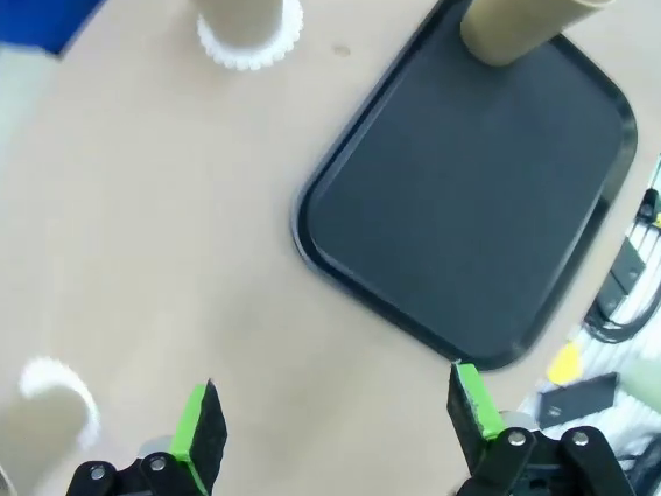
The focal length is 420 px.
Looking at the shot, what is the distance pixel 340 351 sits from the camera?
0.360 meters

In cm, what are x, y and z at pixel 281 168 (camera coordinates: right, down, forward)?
(-4.2, -6.7, 35.2)

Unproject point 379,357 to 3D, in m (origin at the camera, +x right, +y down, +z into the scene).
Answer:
(0.043, 0.097, 0.363)

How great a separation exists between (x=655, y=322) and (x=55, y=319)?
2.734 ft

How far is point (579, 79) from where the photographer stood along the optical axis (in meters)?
0.367

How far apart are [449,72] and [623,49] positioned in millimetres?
247

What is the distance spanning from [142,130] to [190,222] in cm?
9.5

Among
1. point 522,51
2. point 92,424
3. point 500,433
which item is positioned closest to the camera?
point 500,433

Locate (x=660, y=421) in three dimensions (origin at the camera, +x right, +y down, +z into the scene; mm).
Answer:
(613, 329, 566)

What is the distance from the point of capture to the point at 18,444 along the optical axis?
33.7 cm

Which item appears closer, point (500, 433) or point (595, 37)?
point (500, 433)

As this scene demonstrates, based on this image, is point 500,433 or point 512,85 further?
point 512,85

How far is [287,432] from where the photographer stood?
0.359 m

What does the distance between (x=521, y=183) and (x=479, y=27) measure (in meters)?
0.149

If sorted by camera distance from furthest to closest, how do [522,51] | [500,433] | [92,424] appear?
[92,424]
[522,51]
[500,433]

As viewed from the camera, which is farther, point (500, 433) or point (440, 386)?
point (440, 386)

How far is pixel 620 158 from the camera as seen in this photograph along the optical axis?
0.370 m

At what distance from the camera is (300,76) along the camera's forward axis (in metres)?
0.350

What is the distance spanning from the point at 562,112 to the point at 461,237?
174 millimetres

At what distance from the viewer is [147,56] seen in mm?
338

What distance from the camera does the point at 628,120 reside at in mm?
366

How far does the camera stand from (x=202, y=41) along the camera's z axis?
1.121 feet

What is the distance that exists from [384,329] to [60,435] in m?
0.347
